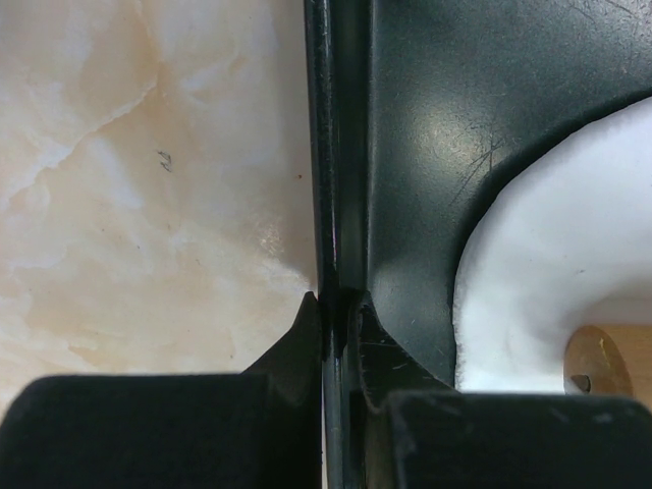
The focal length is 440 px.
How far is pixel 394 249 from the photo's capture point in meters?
0.15

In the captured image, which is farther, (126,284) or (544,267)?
(126,284)

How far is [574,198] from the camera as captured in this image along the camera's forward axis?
12.6 centimetres

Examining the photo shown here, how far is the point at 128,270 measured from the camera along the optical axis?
15.8 cm

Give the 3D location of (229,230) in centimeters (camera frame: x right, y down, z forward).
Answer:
(-3.2, -0.5, 14.8)

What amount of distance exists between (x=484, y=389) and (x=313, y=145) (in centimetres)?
11.5

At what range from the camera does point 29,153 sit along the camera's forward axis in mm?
139

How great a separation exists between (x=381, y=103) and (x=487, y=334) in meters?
0.09

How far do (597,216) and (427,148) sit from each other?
0.06 metres

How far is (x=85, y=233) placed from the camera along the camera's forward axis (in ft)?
0.50

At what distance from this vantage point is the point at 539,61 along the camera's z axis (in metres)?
0.12

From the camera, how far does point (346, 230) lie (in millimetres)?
142

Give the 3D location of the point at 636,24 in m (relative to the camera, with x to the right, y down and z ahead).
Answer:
(0.081, -0.057, 0.111)

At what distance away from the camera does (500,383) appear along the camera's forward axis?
0.17 metres

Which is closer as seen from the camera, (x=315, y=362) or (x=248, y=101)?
(x=315, y=362)

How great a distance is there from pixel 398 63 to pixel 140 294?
119 millimetres

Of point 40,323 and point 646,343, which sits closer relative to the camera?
point 646,343
